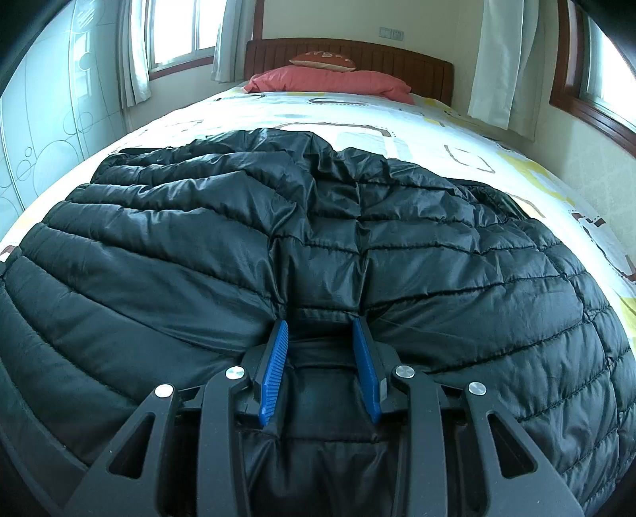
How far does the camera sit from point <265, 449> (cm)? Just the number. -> 7.9
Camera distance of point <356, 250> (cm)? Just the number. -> 13.8
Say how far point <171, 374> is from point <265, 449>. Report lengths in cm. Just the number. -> 5.0
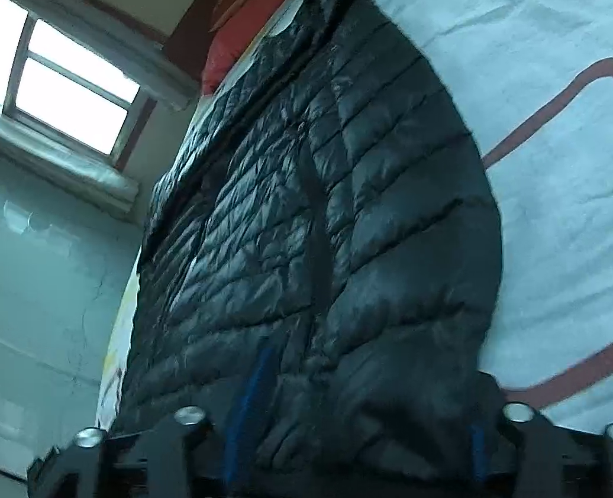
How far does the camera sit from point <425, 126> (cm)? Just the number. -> 14.0
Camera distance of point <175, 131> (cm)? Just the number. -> 212.2
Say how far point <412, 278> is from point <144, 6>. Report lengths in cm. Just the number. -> 220.1
